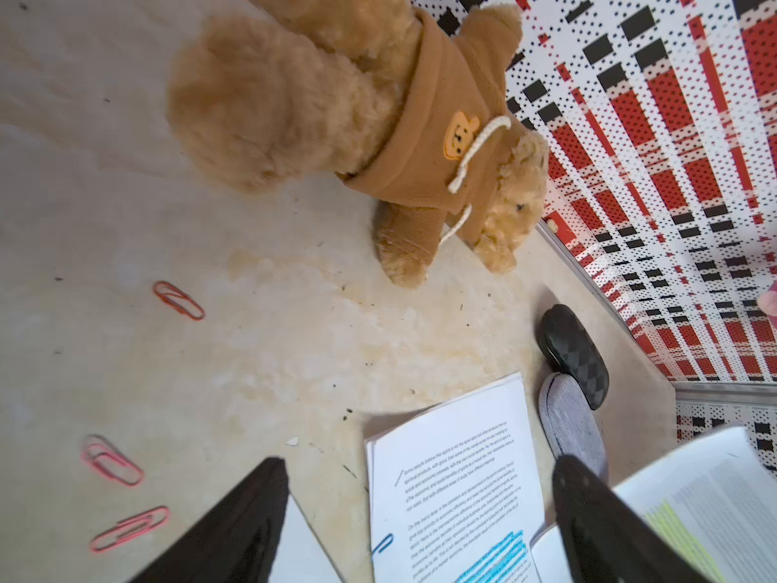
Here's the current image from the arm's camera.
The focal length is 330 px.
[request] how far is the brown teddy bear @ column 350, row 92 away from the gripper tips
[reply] 16.5 centimeters
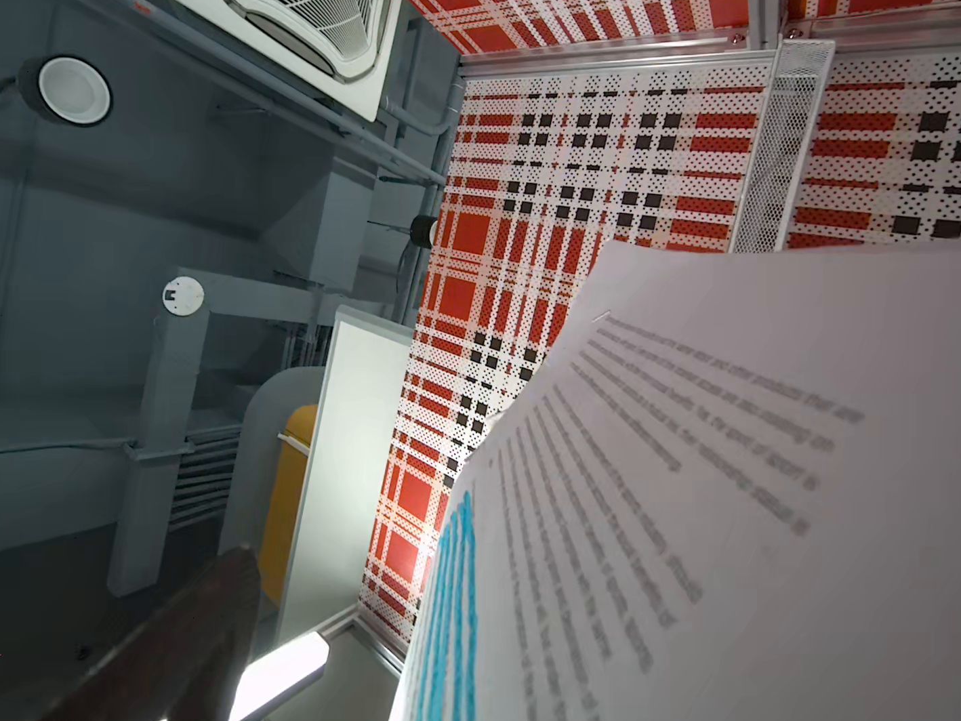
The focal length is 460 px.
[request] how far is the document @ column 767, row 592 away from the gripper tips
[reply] 6.5 centimeters
